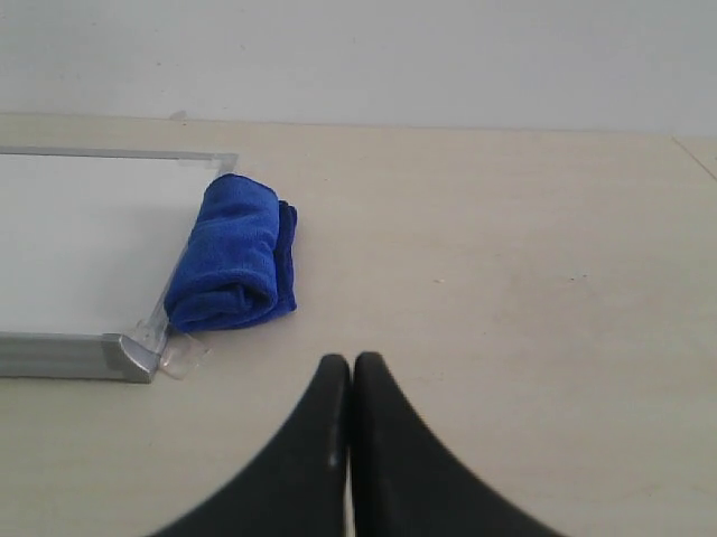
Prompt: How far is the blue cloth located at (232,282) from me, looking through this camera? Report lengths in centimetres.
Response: 37.2

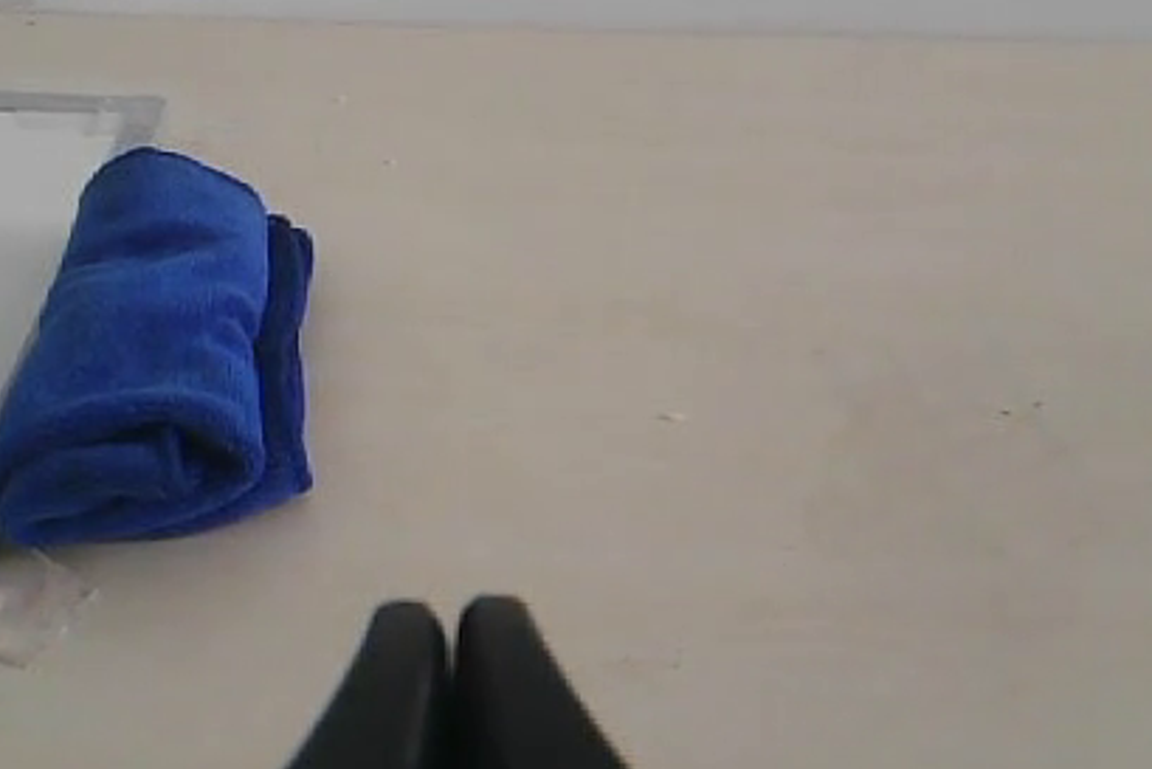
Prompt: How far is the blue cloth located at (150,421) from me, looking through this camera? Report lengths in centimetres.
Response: 37.1

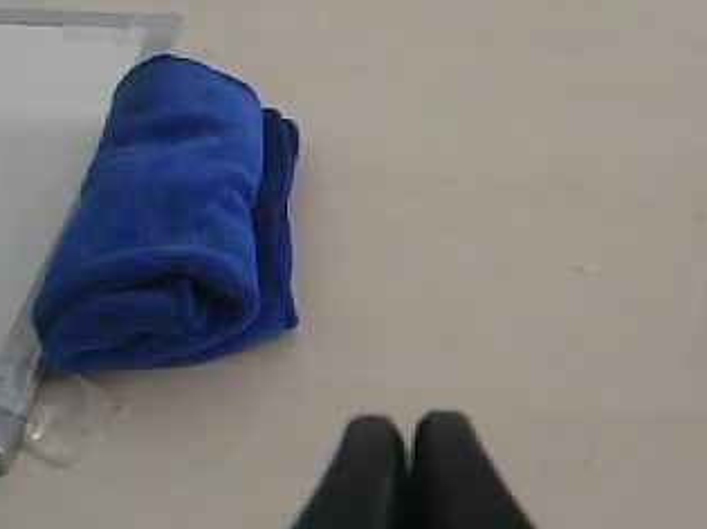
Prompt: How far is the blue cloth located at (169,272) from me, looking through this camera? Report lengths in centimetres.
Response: 37.0

